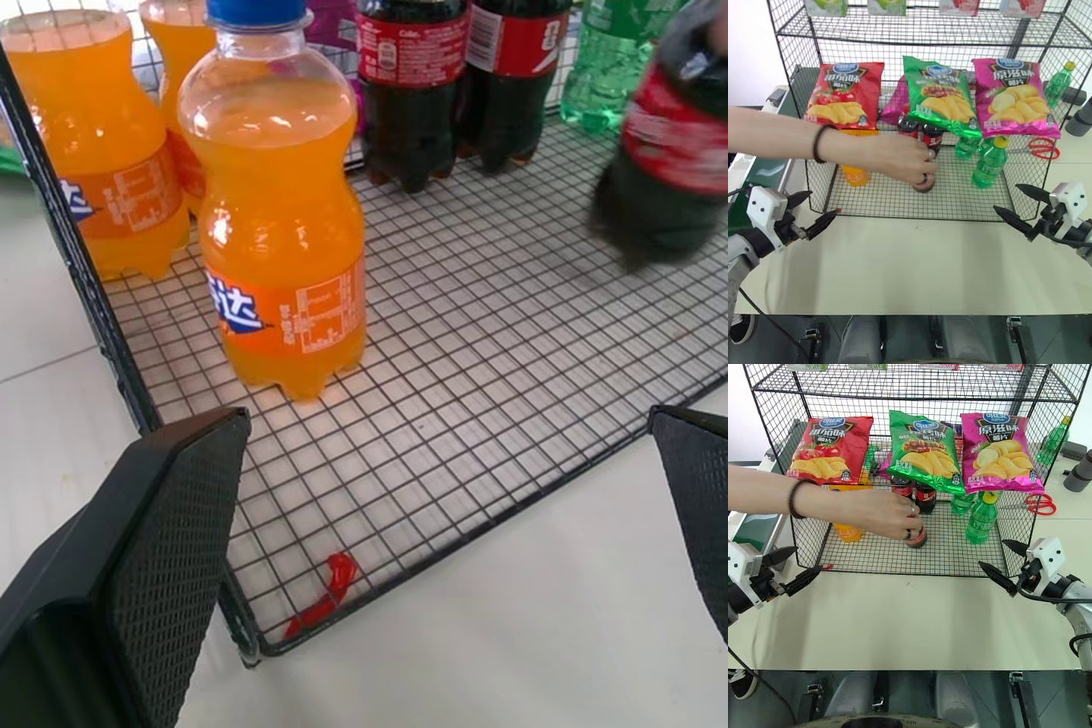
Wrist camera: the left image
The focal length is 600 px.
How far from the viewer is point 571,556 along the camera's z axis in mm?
210

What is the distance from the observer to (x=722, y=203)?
26.5 centimetres

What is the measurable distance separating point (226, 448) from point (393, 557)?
0.443 ft

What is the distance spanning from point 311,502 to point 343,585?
0.036m

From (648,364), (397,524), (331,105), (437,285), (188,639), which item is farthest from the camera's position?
(437,285)

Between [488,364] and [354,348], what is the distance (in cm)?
6.6

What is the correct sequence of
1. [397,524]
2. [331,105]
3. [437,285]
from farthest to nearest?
1. [437,285]
2. [397,524]
3. [331,105]

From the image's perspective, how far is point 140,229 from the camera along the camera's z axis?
29.4 centimetres

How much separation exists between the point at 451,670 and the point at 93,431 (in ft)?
0.561

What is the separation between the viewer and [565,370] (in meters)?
0.272

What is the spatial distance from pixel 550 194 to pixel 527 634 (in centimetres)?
27.8

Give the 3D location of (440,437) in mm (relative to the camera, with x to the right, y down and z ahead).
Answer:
(32, 31, 250)

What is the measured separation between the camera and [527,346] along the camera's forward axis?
284 millimetres

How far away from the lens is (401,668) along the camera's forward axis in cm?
18.7

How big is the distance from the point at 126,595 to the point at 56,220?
8.4 cm

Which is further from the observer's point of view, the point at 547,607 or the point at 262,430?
the point at 262,430

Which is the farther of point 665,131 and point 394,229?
point 394,229

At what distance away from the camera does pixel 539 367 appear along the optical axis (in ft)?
0.901

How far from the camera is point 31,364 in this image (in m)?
0.281

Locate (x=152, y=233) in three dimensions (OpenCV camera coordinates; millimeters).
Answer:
(-104, -65, 300)

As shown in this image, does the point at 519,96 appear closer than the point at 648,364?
No

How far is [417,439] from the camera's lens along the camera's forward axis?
0.821 ft

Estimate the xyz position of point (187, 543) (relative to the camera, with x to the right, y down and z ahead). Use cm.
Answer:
(-2.2, 2.3, 7.7)
